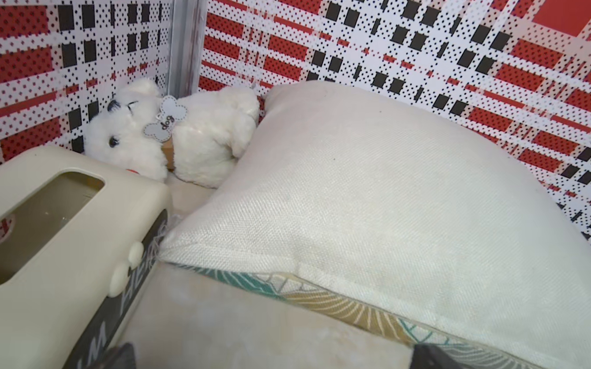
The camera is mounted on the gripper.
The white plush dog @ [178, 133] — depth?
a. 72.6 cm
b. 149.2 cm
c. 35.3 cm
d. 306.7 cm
c. 35.3 cm
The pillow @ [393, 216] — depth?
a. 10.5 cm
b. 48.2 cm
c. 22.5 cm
c. 22.5 cm
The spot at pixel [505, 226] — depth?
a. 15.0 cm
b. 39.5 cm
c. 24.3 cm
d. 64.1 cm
c. 24.3 cm
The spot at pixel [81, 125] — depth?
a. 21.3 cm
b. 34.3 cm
b. 34.3 cm
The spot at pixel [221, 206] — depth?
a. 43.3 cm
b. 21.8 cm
b. 21.8 cm
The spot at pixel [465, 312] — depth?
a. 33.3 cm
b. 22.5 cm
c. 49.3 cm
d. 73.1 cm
b. 22.5 cm
